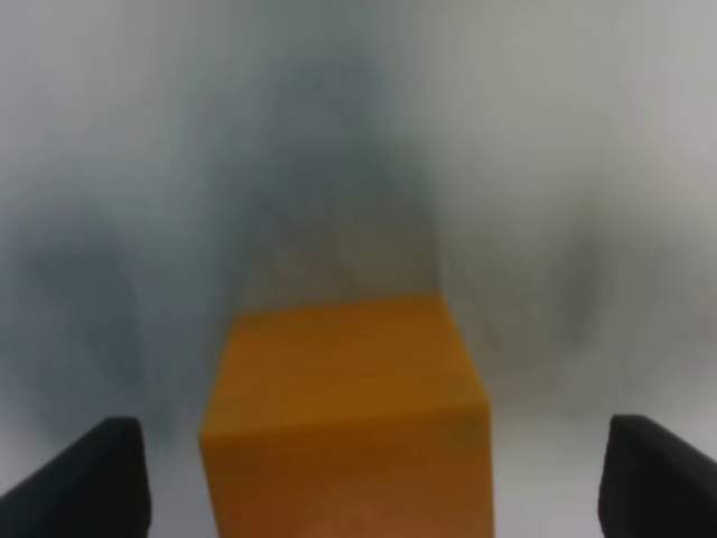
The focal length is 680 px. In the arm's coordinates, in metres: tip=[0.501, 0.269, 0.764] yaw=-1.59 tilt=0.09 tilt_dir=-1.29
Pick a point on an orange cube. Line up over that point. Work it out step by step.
Orange cube: pixel (348, 392)
Going straight down, the gripper lands at: (383, 438)
Gap right in the picture: about -0.007 m
Gap up in the picture: about 0.015 m
Picture right, in the arm's axes = (cos(yaw), sin(yaw)) = (cos(-1.59), sin(-1.59)) = (-0.019, -1.000)
Picture up, in the arm's axes = (-sin(yaw), cos(yaw)) = (1.000, -0.019)
Move = gap right * picture right + gap up * picture up = -0.007 * (-0.019, -1.000) + 0.015 * (1.000, -0.019) = (0.015, 0.007) m
Goal = tip + move = (0.501, 0.269) + (0.015, 0.007) = (0.516, 0.276) m
Length of the move = sqrt(0.015^2 + 0.007^2) = 0.017 m
Already lined up (within 0.02 m)? 0.017 < 0.02, so yes
